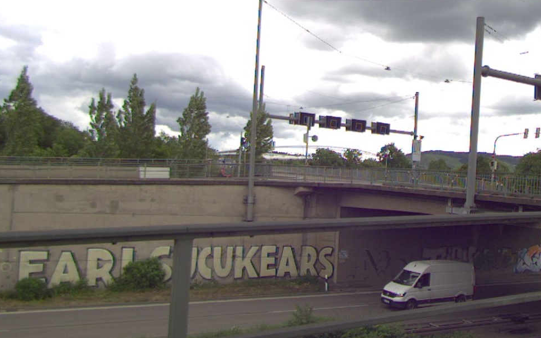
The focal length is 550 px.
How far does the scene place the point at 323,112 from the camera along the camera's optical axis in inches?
2289

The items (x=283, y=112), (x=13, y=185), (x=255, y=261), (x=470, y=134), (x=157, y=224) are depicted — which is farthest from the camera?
(x=283, y=112)

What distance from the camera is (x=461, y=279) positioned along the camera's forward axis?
103 feet

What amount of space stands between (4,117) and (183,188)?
50.3 feet

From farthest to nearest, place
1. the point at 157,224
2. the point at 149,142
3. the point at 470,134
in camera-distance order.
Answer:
the point at 149,142 → the point at 157,224 → the point at 470,134

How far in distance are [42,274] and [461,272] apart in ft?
76.7

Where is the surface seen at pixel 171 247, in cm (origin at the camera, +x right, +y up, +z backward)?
(-583, -450, -3412)

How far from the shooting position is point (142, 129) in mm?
49481

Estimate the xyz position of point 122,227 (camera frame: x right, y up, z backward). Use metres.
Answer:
(-8.35, -3.21, -33.05)

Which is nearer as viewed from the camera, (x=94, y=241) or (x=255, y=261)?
(x=94, y=241)

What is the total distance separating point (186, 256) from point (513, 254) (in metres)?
28.6

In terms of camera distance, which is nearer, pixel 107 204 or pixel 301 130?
pixel 107 204

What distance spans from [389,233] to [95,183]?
20.2 metres

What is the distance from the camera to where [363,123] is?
195 feet

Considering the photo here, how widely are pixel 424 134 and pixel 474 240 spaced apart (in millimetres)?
20398

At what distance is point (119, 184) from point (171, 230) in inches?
156

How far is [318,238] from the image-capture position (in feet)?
124

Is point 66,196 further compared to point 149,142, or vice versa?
point 149,142

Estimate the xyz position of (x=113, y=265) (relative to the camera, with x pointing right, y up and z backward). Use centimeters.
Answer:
(-878, -526, -3284)

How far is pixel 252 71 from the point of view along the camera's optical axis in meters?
35.4

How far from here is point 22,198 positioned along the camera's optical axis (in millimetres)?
31209

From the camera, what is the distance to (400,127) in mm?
61740

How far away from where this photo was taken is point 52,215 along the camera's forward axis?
31748 millimetres
